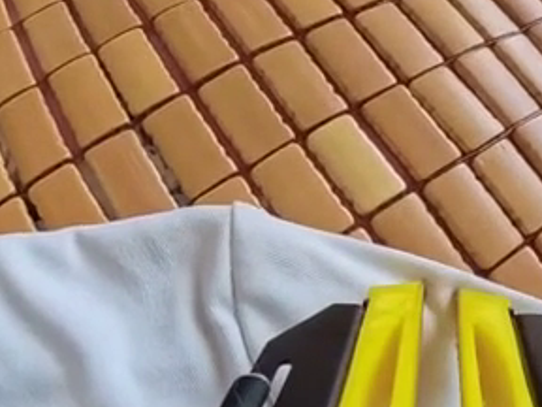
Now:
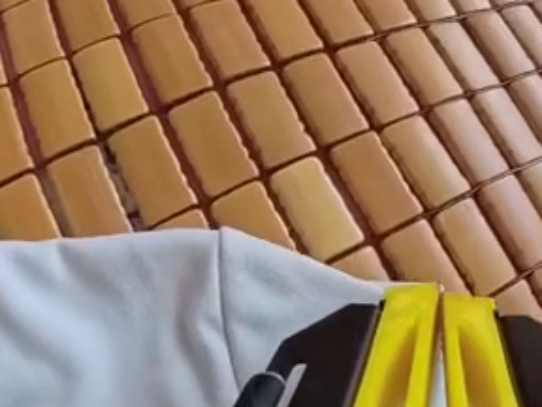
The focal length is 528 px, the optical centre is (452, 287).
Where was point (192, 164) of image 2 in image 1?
[228, 135]
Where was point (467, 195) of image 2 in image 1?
[502, 136]
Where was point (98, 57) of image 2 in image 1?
[124, 48]
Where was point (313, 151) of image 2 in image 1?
[345, 110]
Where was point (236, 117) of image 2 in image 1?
[265, 86]
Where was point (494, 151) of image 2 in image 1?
[523, 93]
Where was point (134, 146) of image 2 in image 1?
[169, 124]
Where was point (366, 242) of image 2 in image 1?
[408, 189]
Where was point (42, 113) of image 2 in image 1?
[74, 106]
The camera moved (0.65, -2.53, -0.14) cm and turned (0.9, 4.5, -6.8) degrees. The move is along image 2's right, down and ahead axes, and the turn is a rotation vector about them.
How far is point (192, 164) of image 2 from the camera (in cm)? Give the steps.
Same point in image 1: (228, 135)
Lens distortion: too large to triangulate
Estimated depth ≈ 23.3 cm
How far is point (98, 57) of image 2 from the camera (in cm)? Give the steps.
Same point in image 1: (124, 48)
Lens distortion: too large to triangulate
Estimated depth ≈ 22.2 cm
